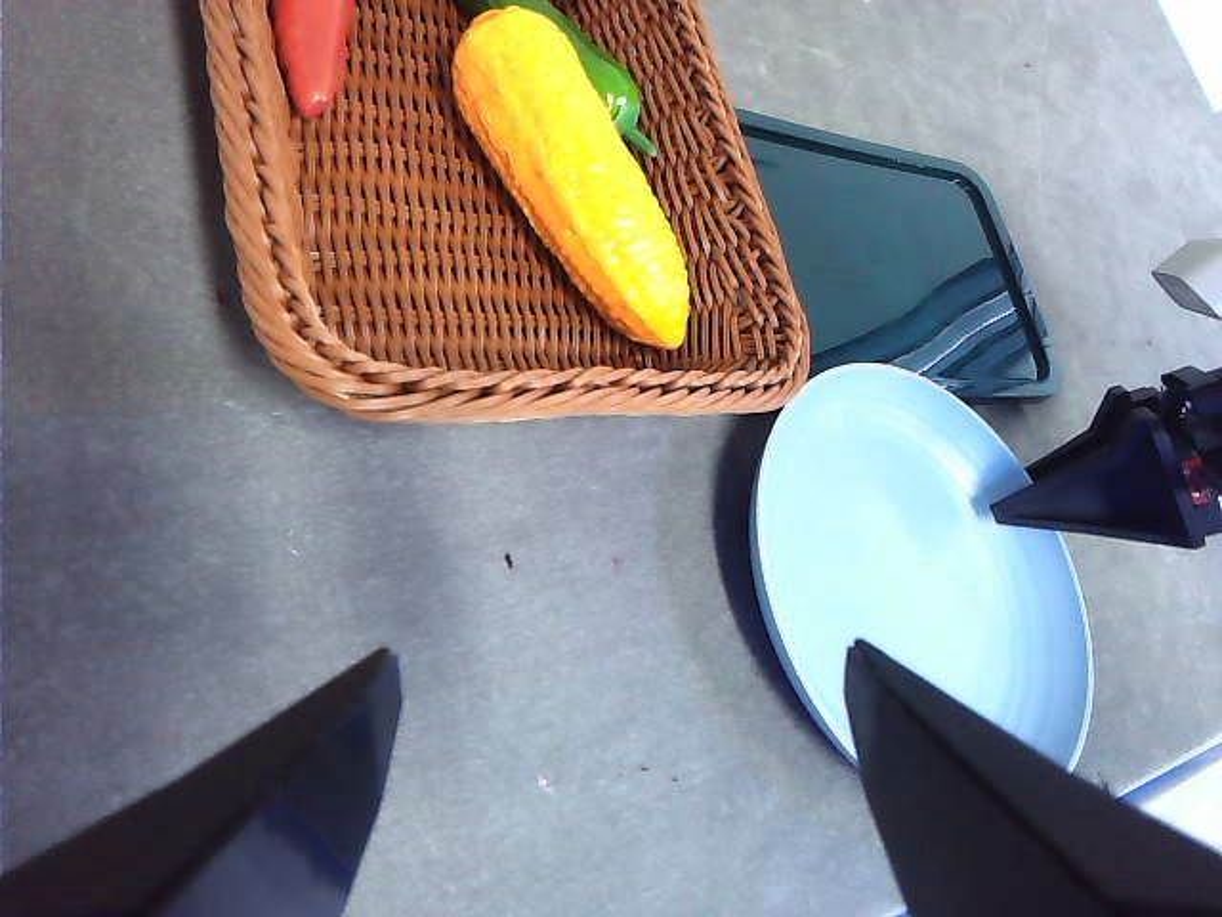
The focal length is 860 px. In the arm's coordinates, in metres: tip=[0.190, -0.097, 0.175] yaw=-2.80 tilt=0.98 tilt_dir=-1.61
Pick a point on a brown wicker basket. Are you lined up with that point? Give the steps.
Brown wicker basket: at (552, 390)
Going straight down, the gripper lands at: (350, 816)
Error right in the image ~ 0.025 m
Error up in the image ~ 0.112 m
Image right, in the arm's axes = (cos(yaw), sin(yaw)) = (cos(-2.80), sin(-2.80)) = (-0.942, -0.335)
Image up, in the arm's axes = (-sin(yaw), cos(yaw)) = (0.335, -0.942)
Move = error right * image right + error up * image up = 0.025 * (-0.942, -0.335) + 0.112 * (0.335, -0.942) = (0.014, -0.114) m
Target = tip + move = (0.190, -0.097) + (0.014, -0.114) = (0.204, -0.211) m
Distance to move = sqrt(0.014**2 + (-0.114)**2) = 0.115 m
Lined up (within 0.02 m)? 0.115 >= 0.02, so no
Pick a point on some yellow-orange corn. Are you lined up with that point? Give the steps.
Yellow-orange corn: at (571, 163)
Going straight down, the gripper lands at: (350, 816)
Error right in the image ~ 0.029 m
Error up in the image ~ 0.212 m
Image right, in the arm's axes = (cos(yaw), sin(yaw)) = (cos(-2.80), sin(-2.80)) = (-0.942, -0.335)
Image up, in the arm's axes = (-sin(yaw), cos(yaw)) = (0.335, -0.942)
Move = error right * image right + error up * image up = 0.029 * (-0.942, -0.335) + 0.212 * (0.335, -0.942) = (0.044, -0.209) m
Target = tip + move = (0.190, -0.097) + (0.044, -0.209) = (0.234, -0.306) m
Distance to move = sqrt(0.044**2 + (-0.209)**2) = 0.214 m
Lined up (within 0.02 m)? 0.214 >= 0.02, so no
